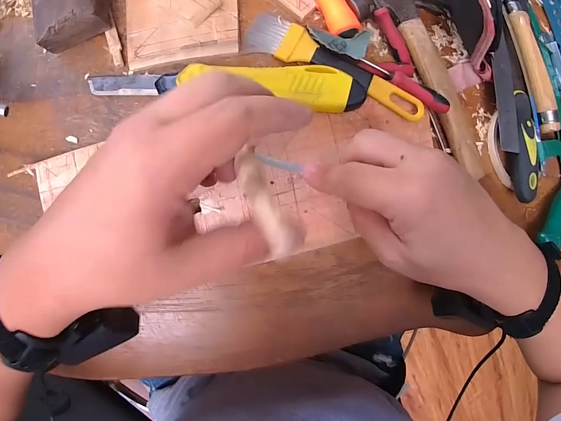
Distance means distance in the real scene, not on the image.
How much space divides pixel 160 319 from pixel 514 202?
351 millimetres

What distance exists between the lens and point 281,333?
10.48 inches

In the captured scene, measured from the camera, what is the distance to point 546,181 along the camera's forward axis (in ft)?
0.982

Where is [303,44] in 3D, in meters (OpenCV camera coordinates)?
(0.019, -0.129, 0.245)

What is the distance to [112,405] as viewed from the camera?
0.535 m

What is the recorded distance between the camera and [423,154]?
174mm

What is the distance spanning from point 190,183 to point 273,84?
0.136 metres

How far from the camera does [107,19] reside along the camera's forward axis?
21.7 centimetres

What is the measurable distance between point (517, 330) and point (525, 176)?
15.1 cm

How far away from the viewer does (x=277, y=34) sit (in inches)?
9.64

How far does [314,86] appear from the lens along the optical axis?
23.5cm

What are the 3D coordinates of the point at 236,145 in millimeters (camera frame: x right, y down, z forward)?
(-17, -25, 129)

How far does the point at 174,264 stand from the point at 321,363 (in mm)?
325

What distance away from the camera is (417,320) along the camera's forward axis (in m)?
0.281

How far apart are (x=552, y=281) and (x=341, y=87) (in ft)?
0.700

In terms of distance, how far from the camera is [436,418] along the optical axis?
1.103 m

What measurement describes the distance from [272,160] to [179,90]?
0.120 metres

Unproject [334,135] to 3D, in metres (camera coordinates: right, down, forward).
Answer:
(0.041, -0.056, 0.252)
